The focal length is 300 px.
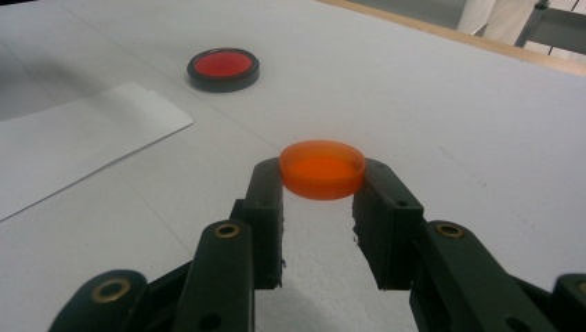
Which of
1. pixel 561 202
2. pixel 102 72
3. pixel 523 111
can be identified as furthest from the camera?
pixel 102 72

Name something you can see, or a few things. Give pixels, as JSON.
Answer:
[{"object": "flat round orange cap", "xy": [322, 169]}]

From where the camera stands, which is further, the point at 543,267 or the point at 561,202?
the point at 561,202

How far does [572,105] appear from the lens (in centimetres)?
26.8

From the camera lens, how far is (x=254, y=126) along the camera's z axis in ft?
0.785

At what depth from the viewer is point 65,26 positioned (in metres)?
0.376

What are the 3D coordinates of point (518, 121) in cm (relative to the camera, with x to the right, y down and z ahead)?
(19.0, -3.7, 25.0)

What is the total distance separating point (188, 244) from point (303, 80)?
0.631 feet

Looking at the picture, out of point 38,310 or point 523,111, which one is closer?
point 38,310

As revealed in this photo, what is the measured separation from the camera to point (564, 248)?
0.540 feet

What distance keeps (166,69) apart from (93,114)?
3.44 inches

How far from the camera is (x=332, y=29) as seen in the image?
1.275 ft

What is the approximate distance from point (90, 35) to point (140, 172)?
0.879 feet

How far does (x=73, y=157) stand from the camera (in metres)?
0.211

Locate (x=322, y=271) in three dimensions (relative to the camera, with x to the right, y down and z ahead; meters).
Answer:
(0.015, 0.054, 0.153)

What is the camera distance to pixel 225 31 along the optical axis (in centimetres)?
38.1

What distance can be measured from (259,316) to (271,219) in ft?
0.290

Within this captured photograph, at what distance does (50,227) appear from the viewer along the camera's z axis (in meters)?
0.170
